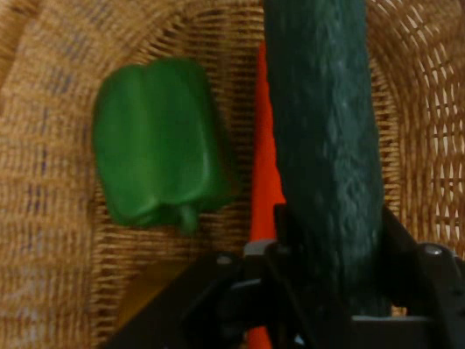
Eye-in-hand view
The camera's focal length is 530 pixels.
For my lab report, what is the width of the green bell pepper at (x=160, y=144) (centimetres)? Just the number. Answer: 7.0
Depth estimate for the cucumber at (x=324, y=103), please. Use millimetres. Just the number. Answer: 141
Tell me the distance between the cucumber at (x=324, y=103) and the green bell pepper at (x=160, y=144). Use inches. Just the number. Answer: 5.6
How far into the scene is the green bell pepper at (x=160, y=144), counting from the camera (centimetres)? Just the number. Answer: 26.6
